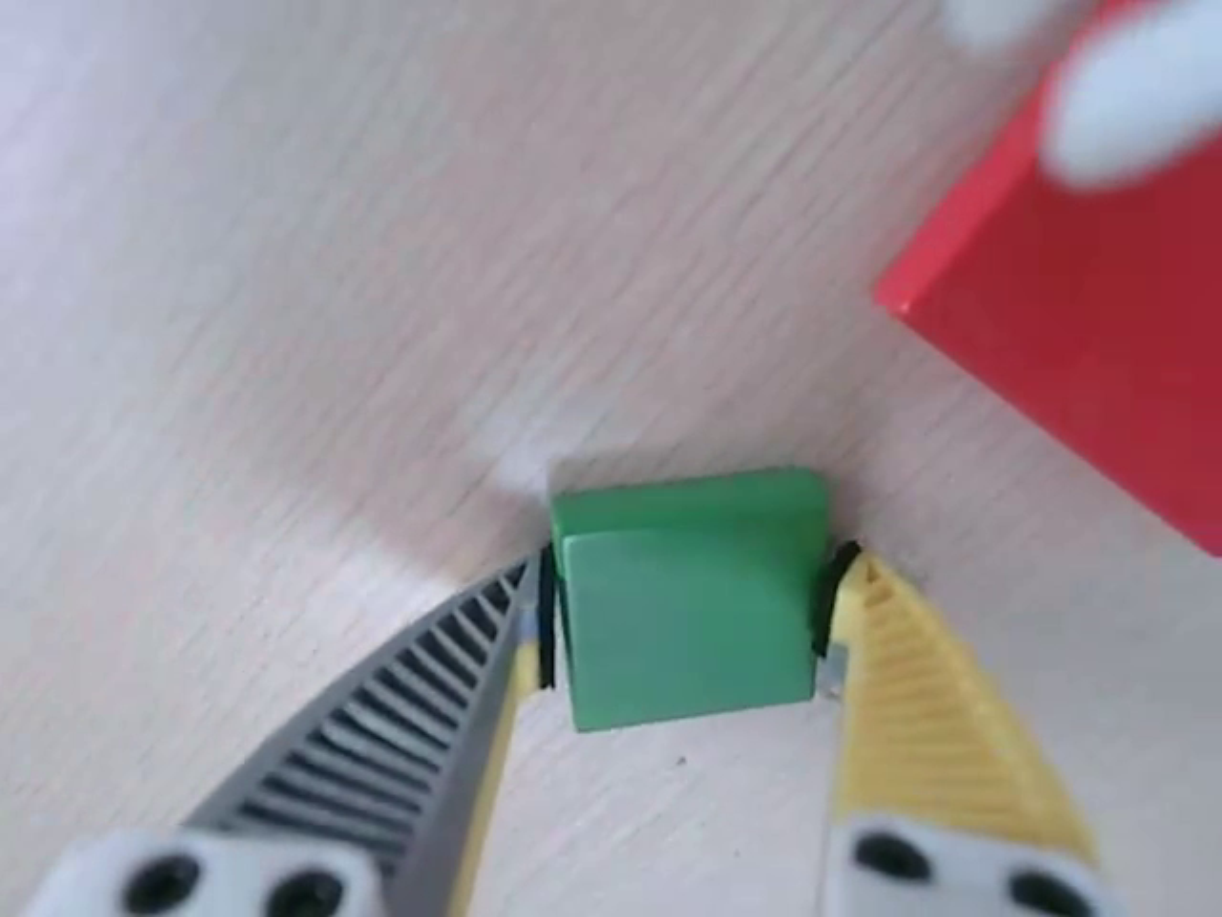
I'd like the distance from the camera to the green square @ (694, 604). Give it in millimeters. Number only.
130
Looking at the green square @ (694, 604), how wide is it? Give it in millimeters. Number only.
39
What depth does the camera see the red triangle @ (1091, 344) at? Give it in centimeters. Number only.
11.1
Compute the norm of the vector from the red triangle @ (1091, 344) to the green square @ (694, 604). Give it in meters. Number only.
0.063
